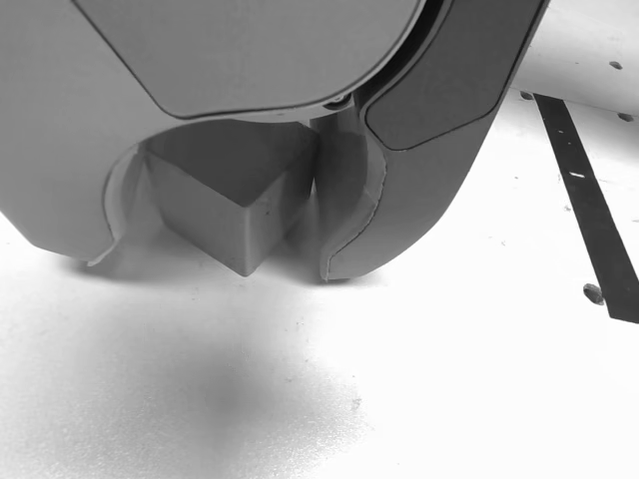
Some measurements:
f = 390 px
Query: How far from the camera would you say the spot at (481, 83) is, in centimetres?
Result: approx. 6.6 cm
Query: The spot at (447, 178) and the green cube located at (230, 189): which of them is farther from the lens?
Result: the green cube located at (230, 189)
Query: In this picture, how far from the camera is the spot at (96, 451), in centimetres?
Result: approx. 10.1 cm
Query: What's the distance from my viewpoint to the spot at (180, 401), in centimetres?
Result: approx. 11.1 cm
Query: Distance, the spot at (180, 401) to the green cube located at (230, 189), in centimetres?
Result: approx. 6.2 cm
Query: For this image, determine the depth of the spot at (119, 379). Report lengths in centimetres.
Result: approx. 11.2 cm
